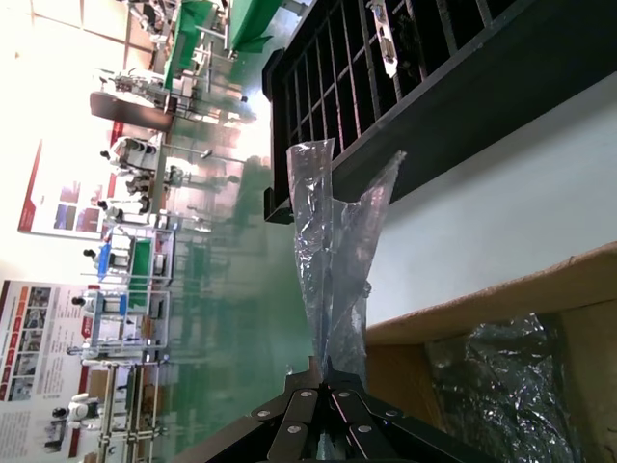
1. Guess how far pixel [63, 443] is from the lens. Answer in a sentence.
Measured from the camera, pixel [63, 443] is 564.6 centimeters away.
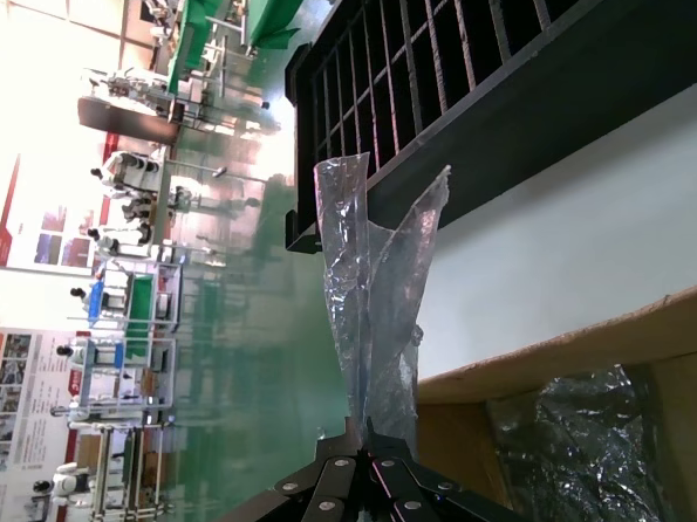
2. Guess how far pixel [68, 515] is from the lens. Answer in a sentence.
Measured from the camera, pixel [68, 515] is 563.2 centimeters away.
